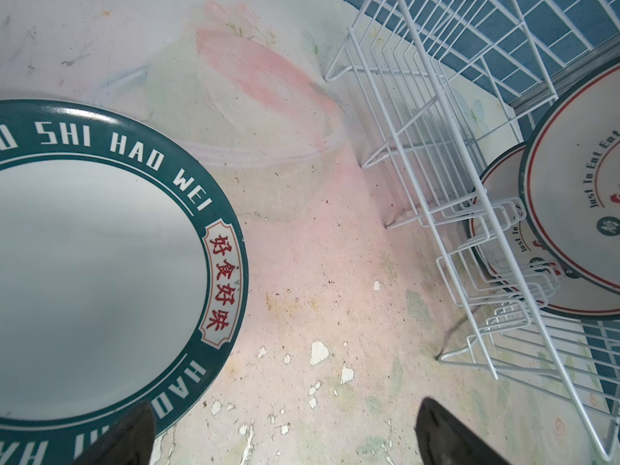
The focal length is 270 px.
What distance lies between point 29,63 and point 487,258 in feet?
1.70

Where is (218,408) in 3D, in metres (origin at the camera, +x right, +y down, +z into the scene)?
(-0.065, 0.116, 0.174)

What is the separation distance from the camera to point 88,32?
20.7 centimetres

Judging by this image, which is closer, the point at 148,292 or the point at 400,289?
the point at 148,292

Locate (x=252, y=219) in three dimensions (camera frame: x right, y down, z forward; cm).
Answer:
(-5.2, -1.0, 23.6)

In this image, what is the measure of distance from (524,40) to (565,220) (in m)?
0.46

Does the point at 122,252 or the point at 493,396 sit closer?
the point at 122,252

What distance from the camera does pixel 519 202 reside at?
1.103 feet

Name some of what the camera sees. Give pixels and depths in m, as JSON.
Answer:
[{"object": "green-rimmed plate", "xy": [57, 265], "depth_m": 0.136}]

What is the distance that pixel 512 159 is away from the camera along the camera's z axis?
14.00 inches

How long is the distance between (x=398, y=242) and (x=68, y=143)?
1.036 ft

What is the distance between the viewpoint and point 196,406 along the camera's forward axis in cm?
16.8

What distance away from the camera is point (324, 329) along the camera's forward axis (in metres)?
0.24

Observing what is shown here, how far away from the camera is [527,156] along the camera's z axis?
32.1 cm

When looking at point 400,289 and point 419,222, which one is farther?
point 419,222

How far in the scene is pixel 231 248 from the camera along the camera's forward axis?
6.91 inches

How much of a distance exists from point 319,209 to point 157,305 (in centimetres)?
17.5

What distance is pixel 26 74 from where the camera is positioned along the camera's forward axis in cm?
17.4
